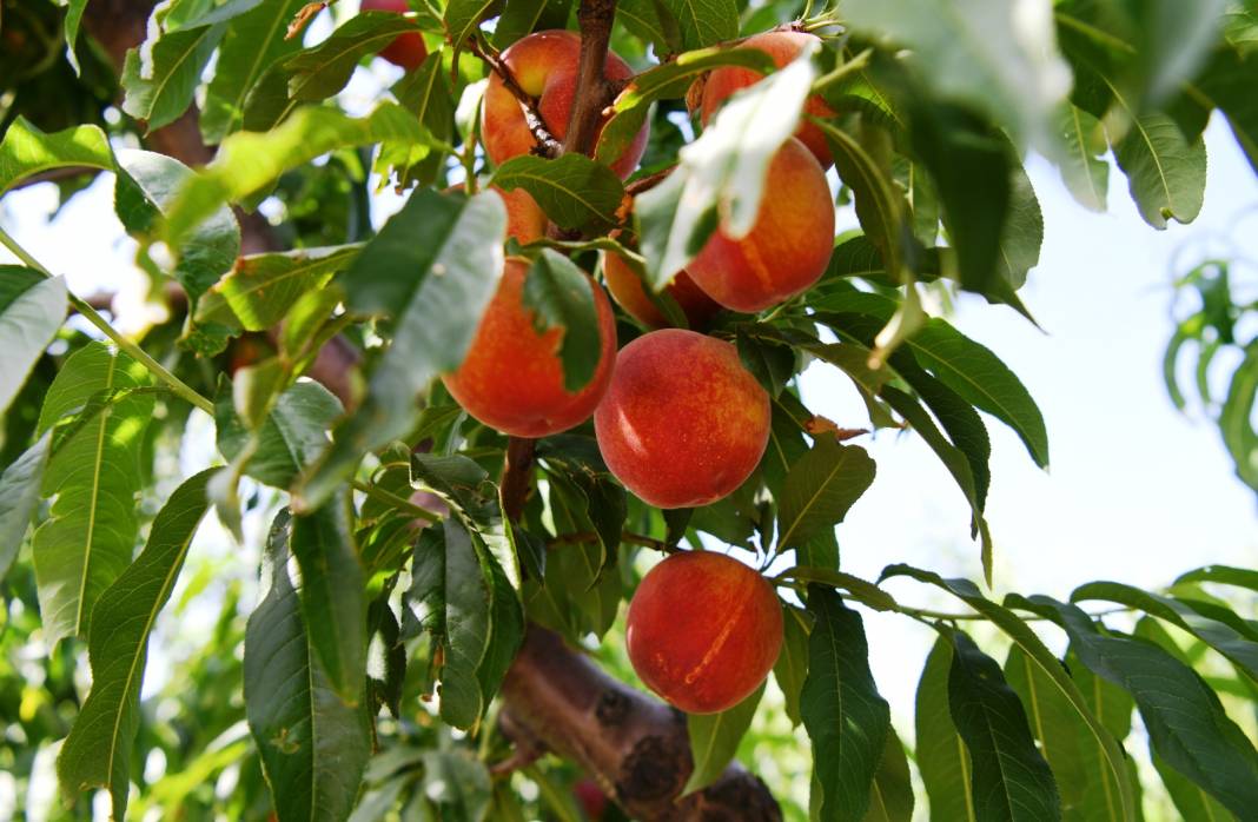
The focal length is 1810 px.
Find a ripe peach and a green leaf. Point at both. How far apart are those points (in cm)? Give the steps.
Ripe peach: at (682, 418), depth ~ 74.5 cm
Green leaf: at (424, 311), depth ~ 53.8 cm
Difference across the image ~ 8.9 cm
Depth difference = 74.5 - 53.8 = 20.7 cm
Straight-line distance = sqrt(difference across the image**2 + depth difference**2) = sqrt(8.9**2 + 20.7**2) = 22.5 cm
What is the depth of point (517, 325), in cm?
65.9
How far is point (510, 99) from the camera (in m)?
0.82
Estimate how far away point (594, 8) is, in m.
0.77
